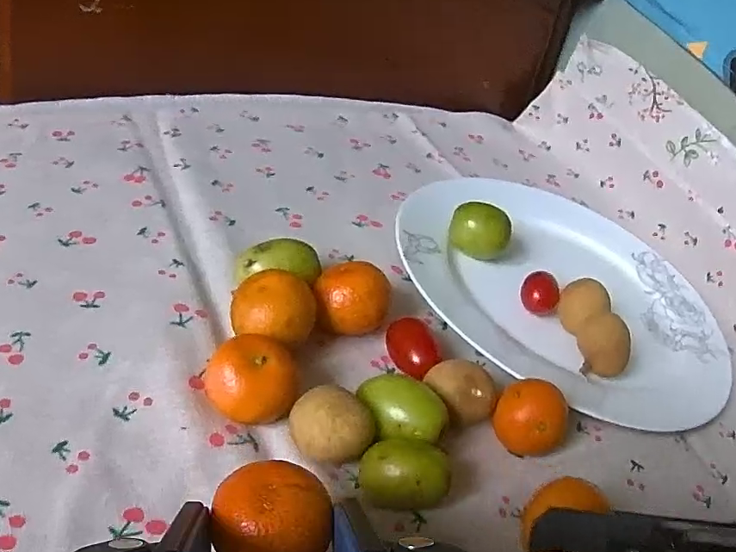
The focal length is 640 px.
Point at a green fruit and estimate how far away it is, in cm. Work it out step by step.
Location: (406, 474)
Opposite edges: (359, 474), (450, 474)
Size in the image = 450 - 359 = 91 px
Physical size ≈ 3.0 cm
Depth = focal length * physical size / size in the image = 640 * 3.0 / 91 = 21.1 cm
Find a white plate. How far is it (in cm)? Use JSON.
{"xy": [674, 385], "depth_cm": 27.8}
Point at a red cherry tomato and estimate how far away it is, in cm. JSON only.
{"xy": [411, 346], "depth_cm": 25.3}
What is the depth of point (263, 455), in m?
0.22
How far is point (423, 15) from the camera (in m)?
0.42
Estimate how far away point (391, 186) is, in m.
0.38
